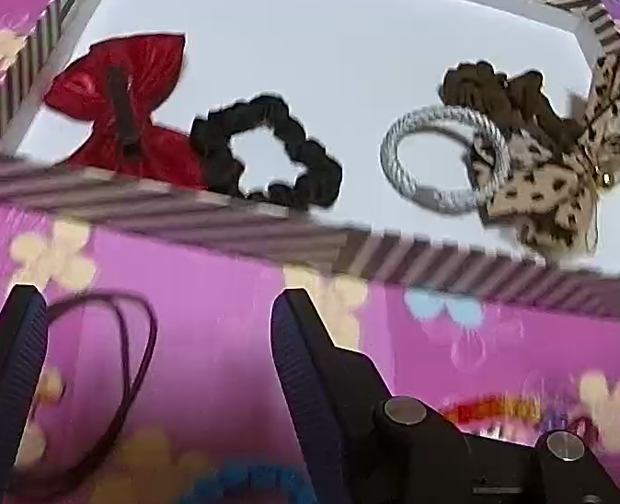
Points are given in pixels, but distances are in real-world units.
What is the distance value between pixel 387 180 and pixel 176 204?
10.6cm

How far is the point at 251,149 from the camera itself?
0.822 ft

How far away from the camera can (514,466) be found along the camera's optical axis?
0.272 feet

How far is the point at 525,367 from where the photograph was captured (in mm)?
224

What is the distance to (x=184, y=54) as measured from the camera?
0.900ft

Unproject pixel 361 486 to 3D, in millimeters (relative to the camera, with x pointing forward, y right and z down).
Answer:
(77, 9, 33)

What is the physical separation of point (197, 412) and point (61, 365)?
5.1 cm

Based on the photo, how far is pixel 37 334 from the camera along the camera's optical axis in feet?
0.340

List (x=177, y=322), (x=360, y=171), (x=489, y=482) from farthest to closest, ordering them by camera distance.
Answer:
(x=360, y=171), (x=177, y=322), (x=489, y=482)

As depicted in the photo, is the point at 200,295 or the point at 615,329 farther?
the point at 615,329

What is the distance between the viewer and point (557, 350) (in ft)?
0.759

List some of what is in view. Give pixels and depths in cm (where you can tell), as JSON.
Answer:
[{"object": "red satin bow clip", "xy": [126, 110], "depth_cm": 22.5}, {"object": "silver corded ring", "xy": [440, 155]}, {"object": "black ruffled scrunchie", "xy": [270, 160], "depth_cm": 25.0}, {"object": "brown scrunchie", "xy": [499, 91], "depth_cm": 27.7}, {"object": "leopard-print fabric bow", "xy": [549, 183], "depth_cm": 24.8}]

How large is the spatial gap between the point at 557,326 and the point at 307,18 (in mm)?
214

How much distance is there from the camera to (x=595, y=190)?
0.844ft

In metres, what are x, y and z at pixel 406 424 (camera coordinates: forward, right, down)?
(0.083, 0.016, 0.026)

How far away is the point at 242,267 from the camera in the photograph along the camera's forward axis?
0.222 metres

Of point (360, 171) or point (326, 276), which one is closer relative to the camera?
point (326, 276)

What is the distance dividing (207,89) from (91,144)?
0.237 ft
